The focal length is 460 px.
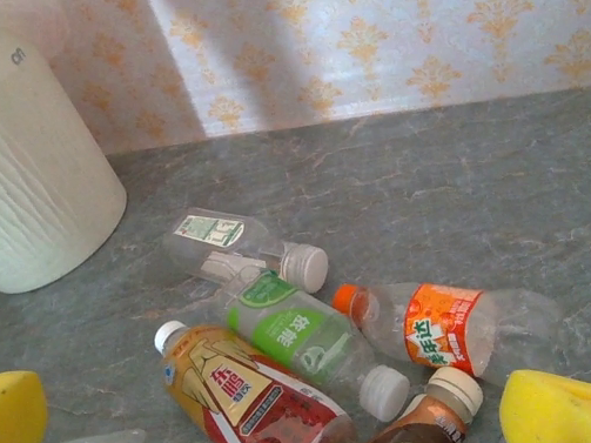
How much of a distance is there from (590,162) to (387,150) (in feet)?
0.639

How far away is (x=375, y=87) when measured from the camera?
571 millimetres

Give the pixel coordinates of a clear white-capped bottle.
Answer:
(232,245)

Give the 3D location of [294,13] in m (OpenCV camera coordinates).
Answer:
(-0.002, -0.242, 0.531)

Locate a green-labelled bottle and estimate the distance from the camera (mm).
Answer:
[296, 335], 322 mm

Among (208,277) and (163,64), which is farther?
(163,64)

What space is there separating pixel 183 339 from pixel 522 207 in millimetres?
308

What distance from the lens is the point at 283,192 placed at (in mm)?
536

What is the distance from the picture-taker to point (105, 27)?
611 millimetres

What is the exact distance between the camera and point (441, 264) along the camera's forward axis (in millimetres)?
396

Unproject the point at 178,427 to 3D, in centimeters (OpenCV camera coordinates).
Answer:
(-9.4, 16.5, 36.2)

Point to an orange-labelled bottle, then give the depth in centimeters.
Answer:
[437,328], 29.7 centimeters

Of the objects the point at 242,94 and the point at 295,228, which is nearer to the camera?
the point at 295,228

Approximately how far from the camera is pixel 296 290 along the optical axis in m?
0.357

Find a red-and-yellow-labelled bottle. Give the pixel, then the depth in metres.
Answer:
(243,405), 0.284 metres

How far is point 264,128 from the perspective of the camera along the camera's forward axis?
2.161 ft

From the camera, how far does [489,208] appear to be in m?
0.423

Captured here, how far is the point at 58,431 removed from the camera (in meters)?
0.394

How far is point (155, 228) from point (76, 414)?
236 millimetres

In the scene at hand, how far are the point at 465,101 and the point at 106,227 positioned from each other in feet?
1.542

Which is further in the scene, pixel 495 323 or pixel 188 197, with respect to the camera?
pixel 188 197
